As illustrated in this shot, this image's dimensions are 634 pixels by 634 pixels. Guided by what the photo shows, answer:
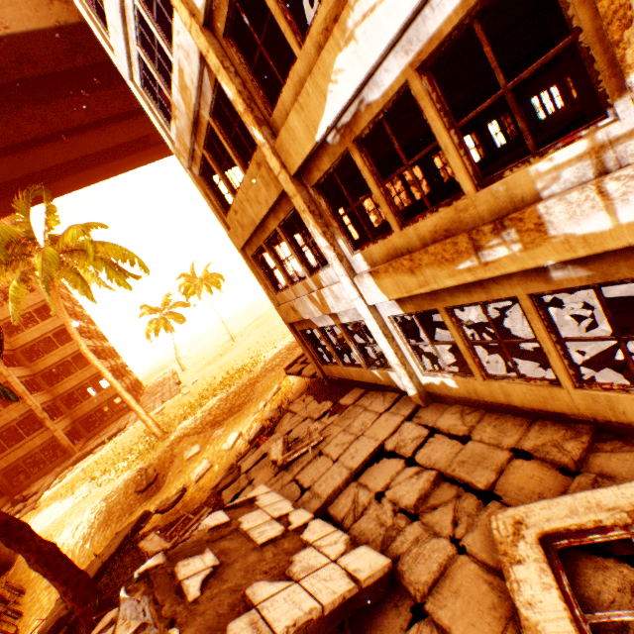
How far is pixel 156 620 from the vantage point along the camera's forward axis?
3793 millimetres

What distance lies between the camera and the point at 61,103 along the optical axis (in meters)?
14.8

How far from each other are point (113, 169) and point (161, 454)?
18886 millimetres

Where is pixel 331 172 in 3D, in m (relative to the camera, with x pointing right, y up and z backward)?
(0.26, 2.56, -5.63)

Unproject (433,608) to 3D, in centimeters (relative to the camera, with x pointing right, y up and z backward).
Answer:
(134, -336, -365)

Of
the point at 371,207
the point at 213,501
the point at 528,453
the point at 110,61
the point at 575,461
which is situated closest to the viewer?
the point at 575,461

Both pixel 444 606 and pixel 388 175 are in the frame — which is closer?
pixel 444 606

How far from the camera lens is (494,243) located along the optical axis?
388cm

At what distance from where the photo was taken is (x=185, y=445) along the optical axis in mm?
16859

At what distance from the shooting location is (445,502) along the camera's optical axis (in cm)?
480

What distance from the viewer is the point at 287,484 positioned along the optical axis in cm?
745

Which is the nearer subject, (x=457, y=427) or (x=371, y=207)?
(x=457, y=427)

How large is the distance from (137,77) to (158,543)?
13237 mm

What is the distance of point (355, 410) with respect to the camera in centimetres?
880

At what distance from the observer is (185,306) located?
145ft

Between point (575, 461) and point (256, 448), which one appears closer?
point (575, 461)

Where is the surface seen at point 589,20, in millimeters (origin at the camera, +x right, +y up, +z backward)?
(2114, 2298, -2455)

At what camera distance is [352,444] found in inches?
289

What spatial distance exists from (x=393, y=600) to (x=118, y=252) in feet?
68.6

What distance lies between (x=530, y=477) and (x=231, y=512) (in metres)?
5.13

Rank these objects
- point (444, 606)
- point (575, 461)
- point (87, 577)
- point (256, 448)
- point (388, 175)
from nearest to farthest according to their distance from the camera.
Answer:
1. point (444, 606)
2. point (575, 461)
3. point (87, 577)
4. point (256, 448)
5. point (388, 175)

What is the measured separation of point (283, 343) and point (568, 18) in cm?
2211

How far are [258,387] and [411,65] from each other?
1824cm
